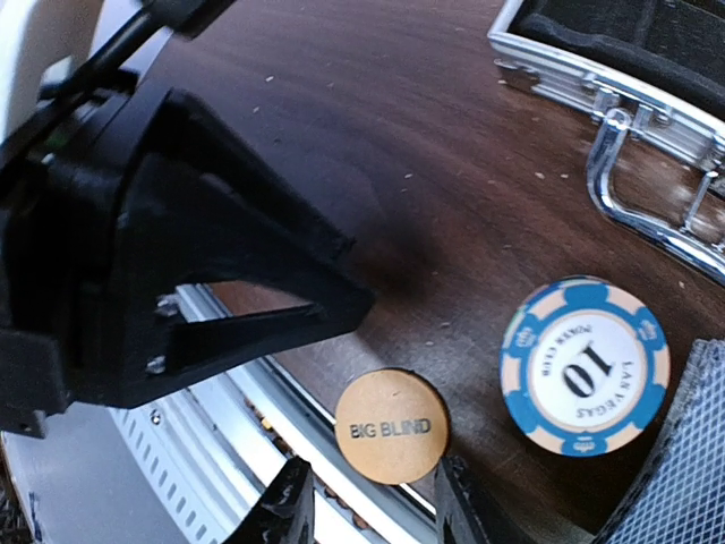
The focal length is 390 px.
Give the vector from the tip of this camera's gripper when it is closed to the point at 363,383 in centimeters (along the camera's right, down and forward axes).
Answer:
(-0.4, -0.8, 6.1)

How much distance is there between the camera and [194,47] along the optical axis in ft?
0.883

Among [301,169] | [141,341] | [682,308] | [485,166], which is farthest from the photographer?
[301,169]

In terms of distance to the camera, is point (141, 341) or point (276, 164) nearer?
point (141, 341)

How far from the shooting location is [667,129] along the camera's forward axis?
10.1cm

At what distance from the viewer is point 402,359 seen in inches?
5.93

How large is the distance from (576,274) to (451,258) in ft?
0.161

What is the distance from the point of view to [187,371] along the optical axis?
0.092 meters

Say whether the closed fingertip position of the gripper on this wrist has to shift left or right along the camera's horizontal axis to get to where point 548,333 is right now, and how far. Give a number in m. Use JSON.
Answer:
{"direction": "right", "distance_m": 0.039}

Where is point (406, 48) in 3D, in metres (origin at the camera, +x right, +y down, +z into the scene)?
(0.019, -0.113, 0.175)

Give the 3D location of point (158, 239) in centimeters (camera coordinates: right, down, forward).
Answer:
(-3.8, -0.5, 6.2)

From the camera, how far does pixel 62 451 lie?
0.273m

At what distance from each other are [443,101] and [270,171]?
9.3 centimetres

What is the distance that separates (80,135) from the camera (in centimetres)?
5.8

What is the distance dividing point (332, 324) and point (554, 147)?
109 millimetres

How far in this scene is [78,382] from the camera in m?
0.072

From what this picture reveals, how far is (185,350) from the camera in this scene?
0.095 meters

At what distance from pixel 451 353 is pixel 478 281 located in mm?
29

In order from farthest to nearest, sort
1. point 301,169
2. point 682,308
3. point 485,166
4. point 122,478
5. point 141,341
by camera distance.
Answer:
point 122,478 > point 301,169 > point 485,166 > point 682,308 > point 141,341

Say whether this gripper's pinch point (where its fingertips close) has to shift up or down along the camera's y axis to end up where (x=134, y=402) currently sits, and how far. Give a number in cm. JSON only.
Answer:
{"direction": "up", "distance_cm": 1.9}

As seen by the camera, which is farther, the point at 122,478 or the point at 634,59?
the point at 122,478

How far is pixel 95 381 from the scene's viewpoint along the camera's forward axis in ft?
0.244

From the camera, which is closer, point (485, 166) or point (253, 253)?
point (253, 253)

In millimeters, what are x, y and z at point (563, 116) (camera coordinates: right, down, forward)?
(81, -63, 137)

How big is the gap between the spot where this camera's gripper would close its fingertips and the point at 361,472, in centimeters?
6.1

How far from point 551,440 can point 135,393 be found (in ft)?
0.334

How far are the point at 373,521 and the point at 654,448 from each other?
0.116m
